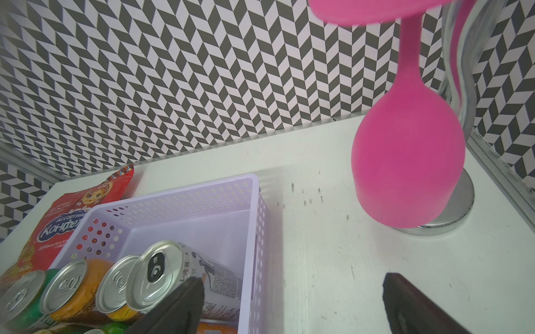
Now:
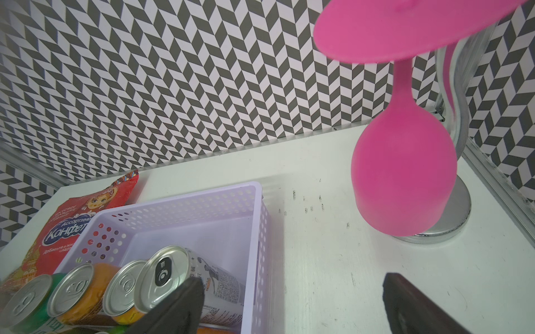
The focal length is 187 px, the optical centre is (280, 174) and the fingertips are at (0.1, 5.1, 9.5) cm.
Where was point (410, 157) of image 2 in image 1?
[415, 142]
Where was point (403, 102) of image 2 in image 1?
[408, 81]
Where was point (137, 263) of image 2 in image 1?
[131, 259]
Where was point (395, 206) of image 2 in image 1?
[398, 196]
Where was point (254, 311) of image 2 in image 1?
[252, 305]
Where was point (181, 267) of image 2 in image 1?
[174, 262]
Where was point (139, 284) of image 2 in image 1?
[132, 280]
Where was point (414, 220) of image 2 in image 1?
[417, 210]
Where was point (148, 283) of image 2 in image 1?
[141, 279]
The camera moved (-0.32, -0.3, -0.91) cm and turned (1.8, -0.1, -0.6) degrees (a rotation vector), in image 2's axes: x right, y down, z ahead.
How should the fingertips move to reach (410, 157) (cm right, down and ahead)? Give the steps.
Same point in image 1: (415, 142)
Lens distortion: small
Corrected for the turn = (415, 142) rotated by (-1.8, 0.1, 0.6) degrees = (415, 149)
Disparity in y = 149 - 157 = -8 px, too small to triangulate
Depth: about 12.1 cm
Right of the camera = (x - centre x) * depth / focal length = (410 - 280) * 12.1 / 187 = 8.4 cm
Down from the camera = (y - centre y) * depth / focal length = (157 - 174) * 12.1 / 187 = -1.1 cm
Offset = (right, down, depth) - fingertips = (8.4, -1.1, 12.1) - (0.1, 5.1, 9.5) = (8.3, -6.2, 2.6) cm
Would the fingertips close on that exact spot? no
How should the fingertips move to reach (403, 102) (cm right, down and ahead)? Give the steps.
Same point in image 1: (408, 81)
Lens distortion: small, but non-square pixels can throw off triangulation
Depth: about 10.8 cm
Right of the camera: about 7.1 cm
Down from the camera: about -3.9 cm
Offset = (right, down, depth) - fingertips = (7.1, -3.9, 10.8) - (0.1, 5.1, 9.5) = (7.0, -9.0, 1.3) cm
Would the fingertips close on that exact spot? no
